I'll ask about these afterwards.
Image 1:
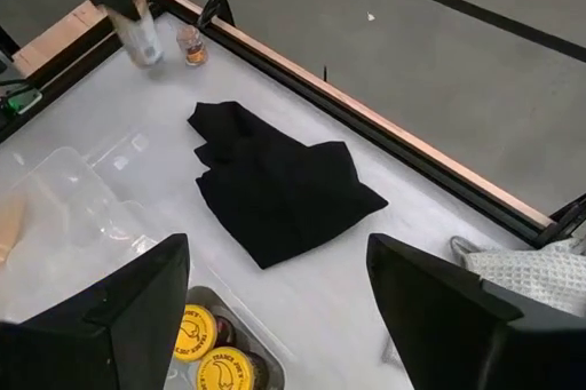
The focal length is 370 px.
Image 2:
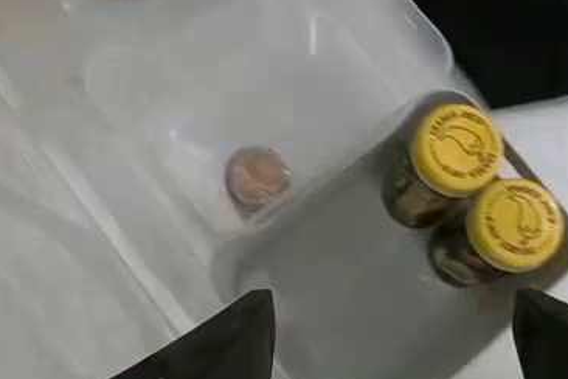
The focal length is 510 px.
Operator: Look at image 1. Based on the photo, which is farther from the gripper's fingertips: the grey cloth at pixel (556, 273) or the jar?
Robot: The grey cloth
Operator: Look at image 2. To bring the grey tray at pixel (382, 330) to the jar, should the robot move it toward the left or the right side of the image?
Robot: Right
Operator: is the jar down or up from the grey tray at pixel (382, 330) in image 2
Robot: Up
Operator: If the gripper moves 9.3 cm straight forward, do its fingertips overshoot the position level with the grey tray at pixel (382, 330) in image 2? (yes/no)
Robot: No
